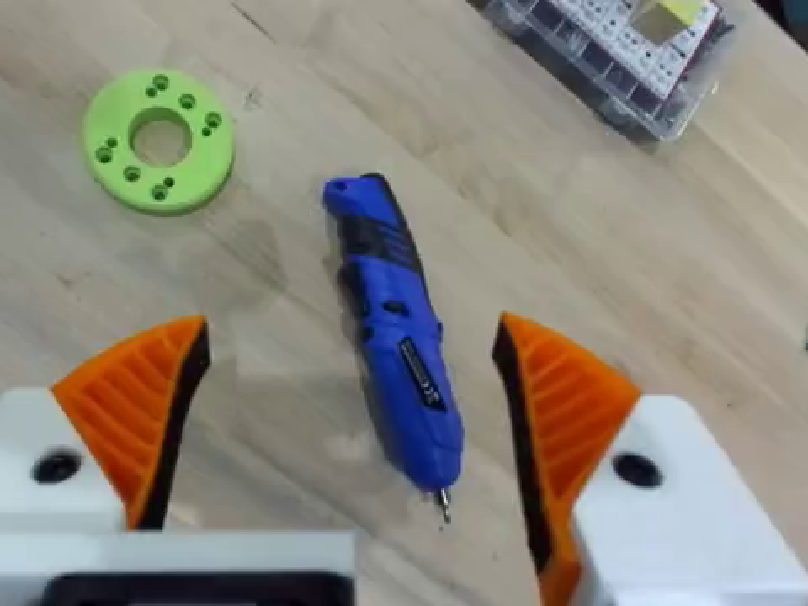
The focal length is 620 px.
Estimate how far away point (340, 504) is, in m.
0.41
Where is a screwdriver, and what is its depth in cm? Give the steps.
Pixel: (381, 275)
Edges: (366, 358), (442, 335)
Apparent size = sqrt((442 - 366)^2 + (358 - 335)^2) = 79 px
Actual size: about 4.8 cm
Distance from the camera = focal length * actual size / apparent size = 620 * 4.8 / 79 = 37.7 cm
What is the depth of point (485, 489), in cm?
43.4
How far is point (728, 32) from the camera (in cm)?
48.2
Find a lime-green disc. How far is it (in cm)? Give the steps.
Pixel: (145, 98)
Edges: (85, 143), (233, 143)
Apparent size = 233 - 85 = 148 px
Actual size: about 8.8 cm
Distance from the camera = focal length * actual size / apparent size = 620 * 8.8 / 148 = 36.9 cm
